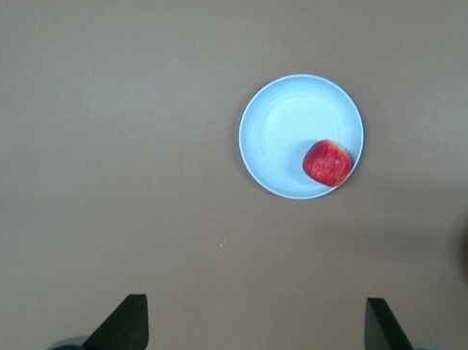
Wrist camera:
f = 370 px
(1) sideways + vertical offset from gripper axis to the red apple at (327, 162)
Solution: right by 82 mm; up by 54 mm
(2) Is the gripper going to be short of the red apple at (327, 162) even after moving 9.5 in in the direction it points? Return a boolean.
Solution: true
